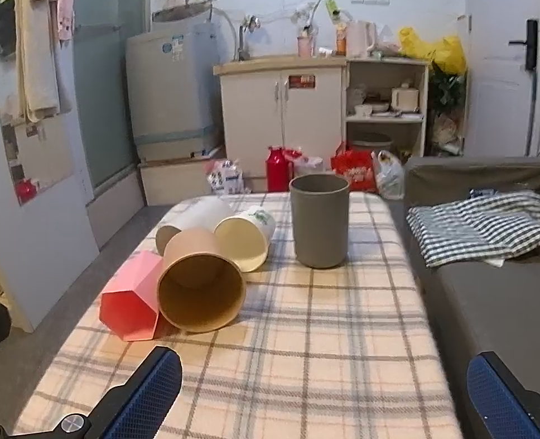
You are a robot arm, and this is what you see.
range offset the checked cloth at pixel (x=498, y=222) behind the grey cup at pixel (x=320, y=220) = 39.5 centimeters
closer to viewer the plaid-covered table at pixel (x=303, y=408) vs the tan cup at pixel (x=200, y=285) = The plaid-covered table
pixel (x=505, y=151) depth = 139.7 centimeters
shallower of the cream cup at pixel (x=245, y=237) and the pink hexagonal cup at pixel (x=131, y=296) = The pink hexagonal cup
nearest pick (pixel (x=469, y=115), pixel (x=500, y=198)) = Pixel (x=500, y=198)
